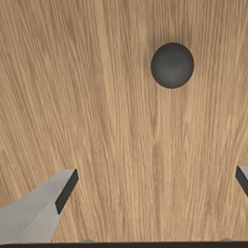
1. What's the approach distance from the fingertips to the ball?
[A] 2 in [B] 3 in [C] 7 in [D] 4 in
D
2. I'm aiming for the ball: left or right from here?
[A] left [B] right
B
